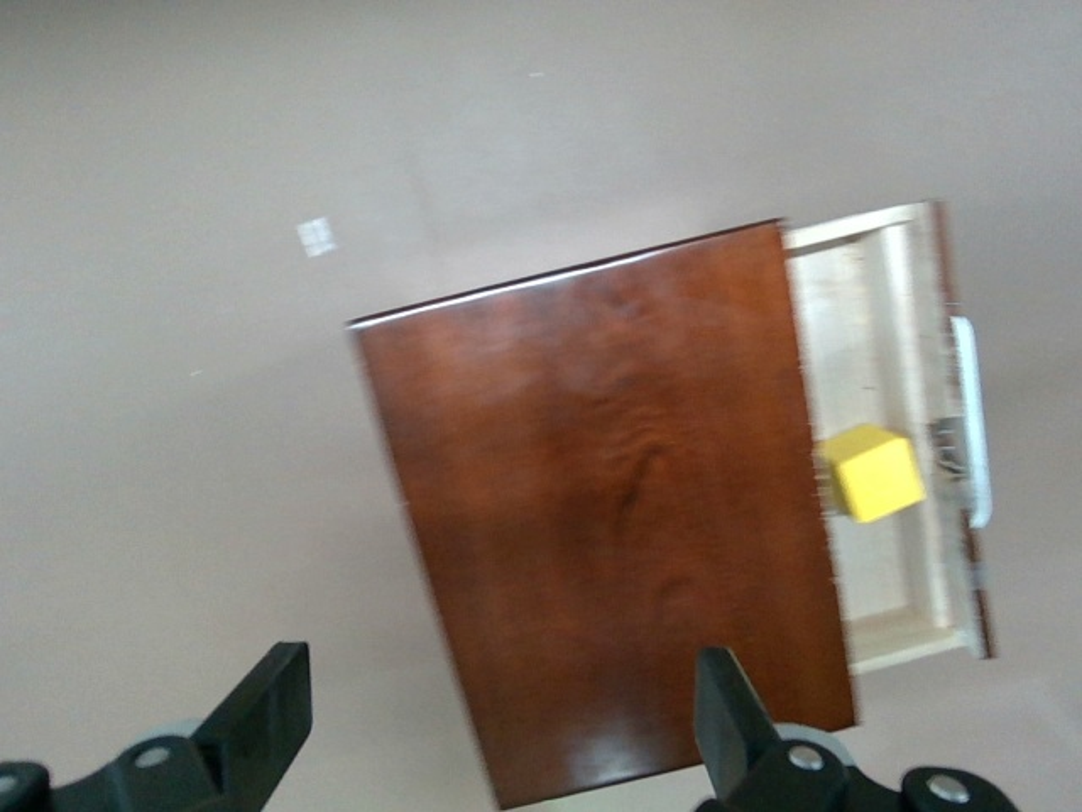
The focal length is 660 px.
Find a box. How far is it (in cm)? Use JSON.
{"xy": [609, 510], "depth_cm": 40.0}
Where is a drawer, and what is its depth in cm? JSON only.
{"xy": [879, 305], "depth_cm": 46.4}
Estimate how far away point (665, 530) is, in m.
0.41
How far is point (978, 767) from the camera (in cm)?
69.6
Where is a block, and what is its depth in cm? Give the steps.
Location: (873, 471)
Opposite edges: (851, 429), (886, 517)
Size in pixels = sqrt((886 - 851)^2 + (517 - 429)^2) = 95 px
True size ≈ 6.9 cm
Depth = focal length * true size / size in pixels = 660 * 6.9 / 95 = 47.9 cm
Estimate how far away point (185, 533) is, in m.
0.61
